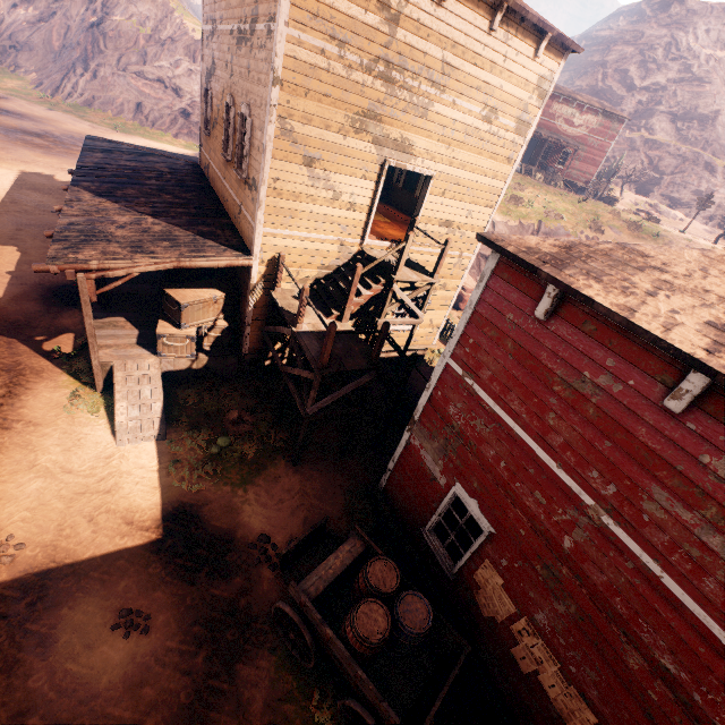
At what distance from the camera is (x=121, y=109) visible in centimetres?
3984

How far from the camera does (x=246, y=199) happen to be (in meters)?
10.0

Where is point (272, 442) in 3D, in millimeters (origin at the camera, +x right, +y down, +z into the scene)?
(-2552, 2263, 10273)

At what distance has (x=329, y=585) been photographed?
6273 mm

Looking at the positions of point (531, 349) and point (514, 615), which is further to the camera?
point (514, 615)

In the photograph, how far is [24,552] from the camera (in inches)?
264

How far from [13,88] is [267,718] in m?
59.8

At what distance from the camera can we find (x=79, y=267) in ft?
26.6

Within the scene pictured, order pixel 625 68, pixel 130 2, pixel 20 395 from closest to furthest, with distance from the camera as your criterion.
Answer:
pixel 20 395 < pixel 130 2 < pixel 625 68

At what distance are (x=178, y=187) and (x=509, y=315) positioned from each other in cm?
1325

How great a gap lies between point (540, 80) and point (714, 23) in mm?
81510

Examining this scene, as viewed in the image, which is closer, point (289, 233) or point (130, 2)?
point (289, 233)

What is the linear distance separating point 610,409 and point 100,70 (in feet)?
191

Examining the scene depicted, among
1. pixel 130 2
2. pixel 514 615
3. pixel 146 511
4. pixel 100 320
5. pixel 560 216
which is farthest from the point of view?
pixel 130 2

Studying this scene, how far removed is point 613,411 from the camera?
425cm

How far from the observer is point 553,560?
16.4 ft

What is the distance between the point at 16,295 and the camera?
40.4 ft

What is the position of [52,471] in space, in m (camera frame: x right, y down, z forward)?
(-6.84, 2.41, 8.00)

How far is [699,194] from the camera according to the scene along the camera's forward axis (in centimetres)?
4369

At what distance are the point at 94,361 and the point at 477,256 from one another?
24209mm

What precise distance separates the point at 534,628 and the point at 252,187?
1088 centimetres

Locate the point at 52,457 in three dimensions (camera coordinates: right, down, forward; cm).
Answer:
(-705, 215, 825)

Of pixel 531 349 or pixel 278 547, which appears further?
pixel 278 547
